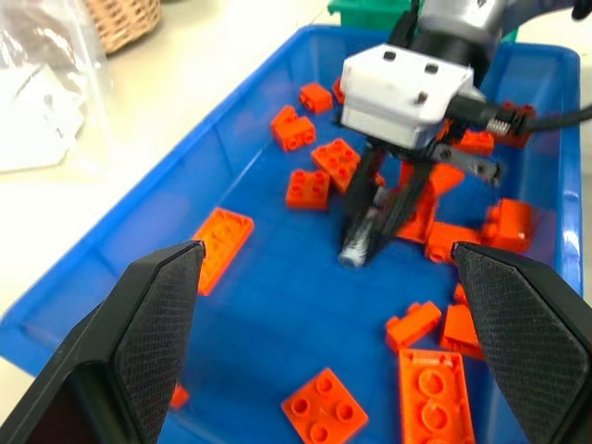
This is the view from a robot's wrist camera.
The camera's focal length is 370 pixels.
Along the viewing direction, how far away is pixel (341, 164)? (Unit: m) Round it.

0.28 m

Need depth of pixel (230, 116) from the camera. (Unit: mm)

270 mm

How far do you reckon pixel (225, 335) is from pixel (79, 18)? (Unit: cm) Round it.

32 cm

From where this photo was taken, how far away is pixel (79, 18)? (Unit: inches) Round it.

13 in

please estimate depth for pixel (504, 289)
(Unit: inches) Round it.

3 in

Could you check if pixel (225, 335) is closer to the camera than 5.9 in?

no

